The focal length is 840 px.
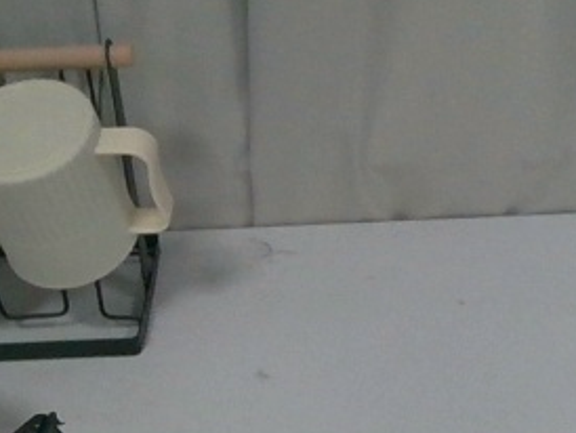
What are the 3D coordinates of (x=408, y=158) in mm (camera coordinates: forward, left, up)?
(618, -89, 42)

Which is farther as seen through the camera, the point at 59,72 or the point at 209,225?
the point at 209,225

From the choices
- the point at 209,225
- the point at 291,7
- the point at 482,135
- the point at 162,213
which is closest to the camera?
the point at 162,213

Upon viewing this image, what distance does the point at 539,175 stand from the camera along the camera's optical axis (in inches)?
24.91

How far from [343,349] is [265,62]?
0.20m

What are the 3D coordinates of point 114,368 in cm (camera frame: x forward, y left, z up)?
(51.4, 10.6, -9.4)

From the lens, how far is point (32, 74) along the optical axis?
1.692ft

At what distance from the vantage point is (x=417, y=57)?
56.5 cm

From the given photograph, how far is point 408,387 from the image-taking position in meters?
0.49

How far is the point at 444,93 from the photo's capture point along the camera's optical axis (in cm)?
58.4

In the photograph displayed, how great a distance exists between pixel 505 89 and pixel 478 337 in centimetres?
17.6

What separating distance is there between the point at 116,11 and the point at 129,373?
0.23 meters

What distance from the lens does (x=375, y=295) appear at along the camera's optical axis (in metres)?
0.57

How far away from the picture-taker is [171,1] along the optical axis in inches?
21.18

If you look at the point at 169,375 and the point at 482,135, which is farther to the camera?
the point at 482,135

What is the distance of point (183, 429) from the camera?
46.5 centimetres

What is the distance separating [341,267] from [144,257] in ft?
0.46

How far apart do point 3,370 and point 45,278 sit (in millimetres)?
74

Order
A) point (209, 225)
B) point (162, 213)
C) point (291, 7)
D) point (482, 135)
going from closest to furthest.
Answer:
point (162, 213) → point (291, 7) → point (482, 135) → point (209, 225)

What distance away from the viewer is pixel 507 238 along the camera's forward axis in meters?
0.63

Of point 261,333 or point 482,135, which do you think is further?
point 482,135

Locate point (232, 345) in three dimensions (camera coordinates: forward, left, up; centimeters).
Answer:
(52.9, 3.5, -8.2)

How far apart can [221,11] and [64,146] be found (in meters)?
0.16
